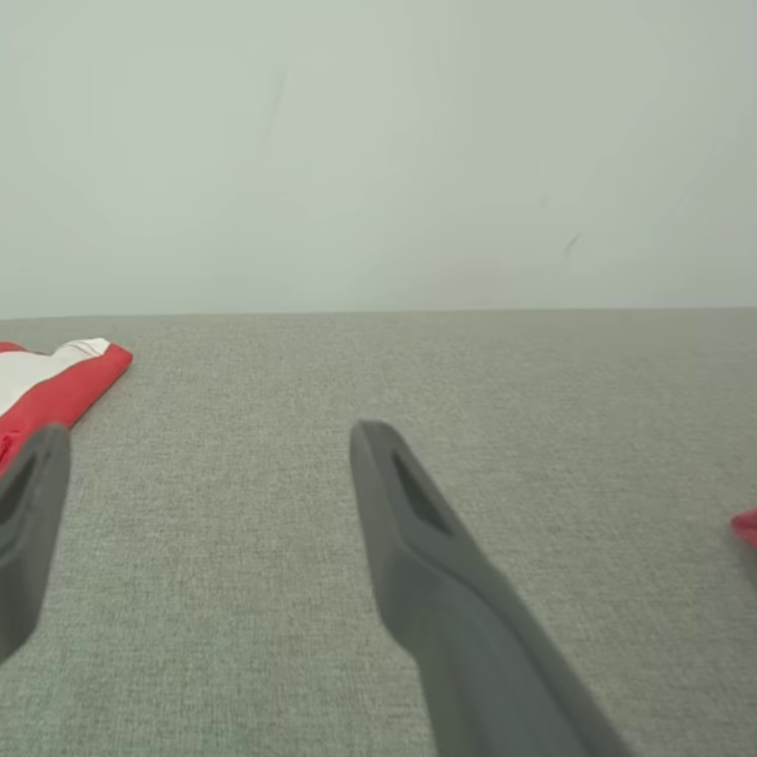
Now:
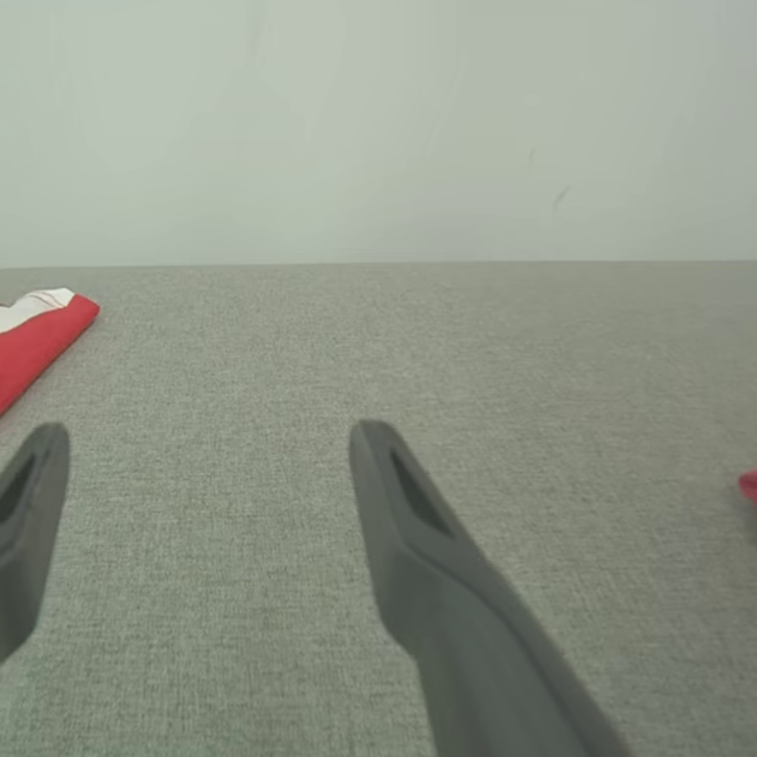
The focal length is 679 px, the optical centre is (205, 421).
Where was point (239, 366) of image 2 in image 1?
[263, 412]
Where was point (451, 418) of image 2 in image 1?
[462, 461]
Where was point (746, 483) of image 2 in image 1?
[737, 523]
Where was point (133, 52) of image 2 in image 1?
[162, 117]
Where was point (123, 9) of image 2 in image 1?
[153, 78]
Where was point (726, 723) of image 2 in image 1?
[719, 745]
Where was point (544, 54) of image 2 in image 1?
[550, 115]
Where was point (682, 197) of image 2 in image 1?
[688, 246]
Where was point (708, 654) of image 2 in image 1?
[703, 681]
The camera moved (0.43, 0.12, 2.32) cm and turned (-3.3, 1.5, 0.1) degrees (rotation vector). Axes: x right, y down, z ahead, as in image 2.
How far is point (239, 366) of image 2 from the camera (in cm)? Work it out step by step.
In image 1: (263, 412)
Lens distortion: small
With the camera's turn undone = (263, 412) rotated by (3.3, -1.5, -0.1) degrees = (245, 373)
Shift in y = 373 − 366 = 7 px, too small to triangulate
Depth by eye ≈ 32.0 cm
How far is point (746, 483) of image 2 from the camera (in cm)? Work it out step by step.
In image 1: (737, 523)
Lens distortion: too large to triangulate
Depth by eye ≈ 23.0 cm
